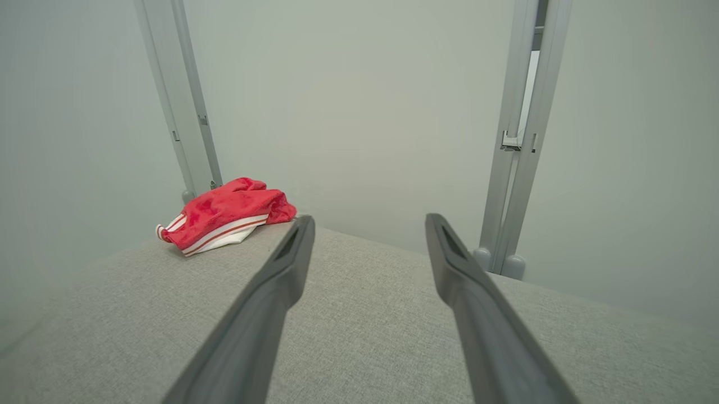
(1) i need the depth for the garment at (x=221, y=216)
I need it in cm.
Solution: The depth is 42.1 centimetres.
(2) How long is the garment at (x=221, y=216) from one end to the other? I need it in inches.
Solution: I make the garment at (x=221, y=216) about 7.6 inches.
